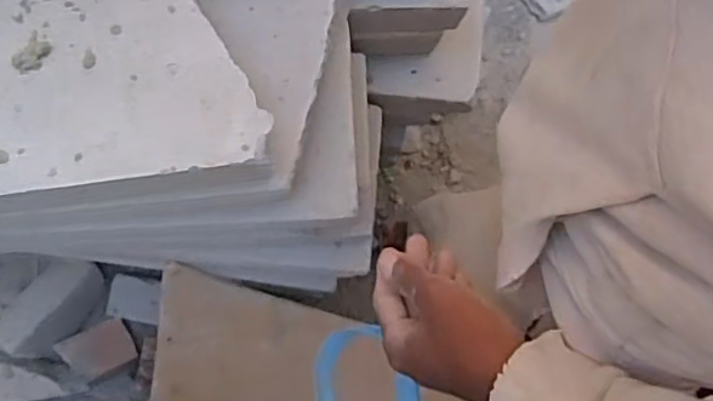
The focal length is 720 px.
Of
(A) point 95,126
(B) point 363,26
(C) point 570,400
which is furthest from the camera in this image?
(B) point 363,26

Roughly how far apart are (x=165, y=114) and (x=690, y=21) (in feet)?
1.154

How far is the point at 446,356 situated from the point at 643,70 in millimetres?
216

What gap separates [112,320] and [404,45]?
80.1cm

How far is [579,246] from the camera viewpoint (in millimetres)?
454

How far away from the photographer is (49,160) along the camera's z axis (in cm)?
50.9

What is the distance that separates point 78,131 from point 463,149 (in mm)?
1035

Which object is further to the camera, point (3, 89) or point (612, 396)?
point (3, 89)

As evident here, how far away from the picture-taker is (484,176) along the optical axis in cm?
144.3

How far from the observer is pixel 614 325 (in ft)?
1.456

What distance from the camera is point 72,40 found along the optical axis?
52.4 cm

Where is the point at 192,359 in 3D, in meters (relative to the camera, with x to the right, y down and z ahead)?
(-0.227, 0.216, 1.014)

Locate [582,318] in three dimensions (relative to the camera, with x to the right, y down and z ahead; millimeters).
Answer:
(144, 74, 472)

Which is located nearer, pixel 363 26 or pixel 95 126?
pixel 95 126

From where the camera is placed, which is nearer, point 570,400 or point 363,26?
point 570,400

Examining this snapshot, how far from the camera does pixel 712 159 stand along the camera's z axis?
1.126 ft

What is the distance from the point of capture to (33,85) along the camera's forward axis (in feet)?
1.697

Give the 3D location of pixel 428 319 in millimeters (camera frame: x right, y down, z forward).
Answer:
(47, 77, 487)

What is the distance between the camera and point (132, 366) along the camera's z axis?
1318mm

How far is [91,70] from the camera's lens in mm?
522

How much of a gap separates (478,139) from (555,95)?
985 millimetres

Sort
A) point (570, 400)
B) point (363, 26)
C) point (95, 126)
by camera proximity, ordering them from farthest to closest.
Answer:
point (363, 26) > point (95, 126) > point (570, 400)

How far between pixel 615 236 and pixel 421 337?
0.145 meters
